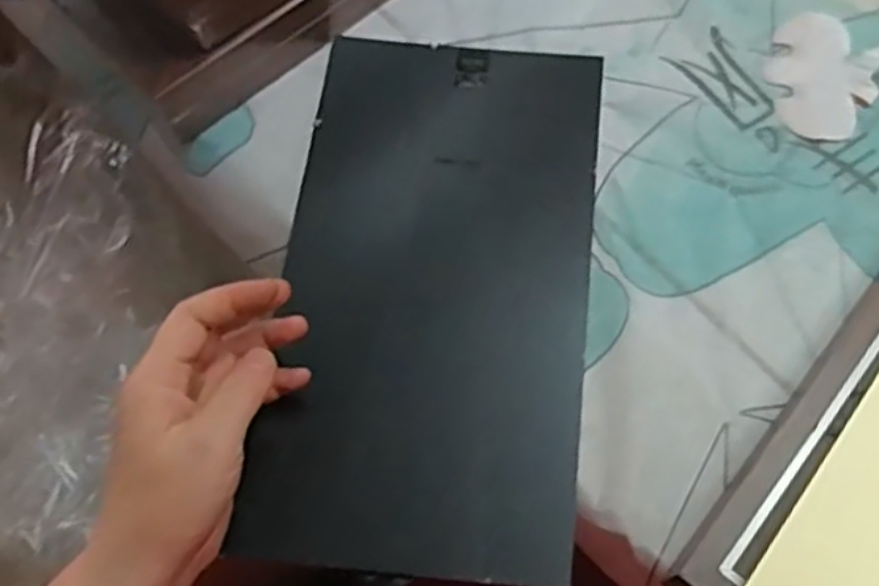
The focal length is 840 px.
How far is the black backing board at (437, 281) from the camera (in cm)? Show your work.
Edge pixels: (440, 46), (395, 577)
Real size ≈ 29.9 cm
Size in the image = sqrt((440 - 395)^2 + (577 - 46)^2) = 533 px
Depth = focal length * real size / size in the image = 840 * 29.9 / 533 = 47.1 cm
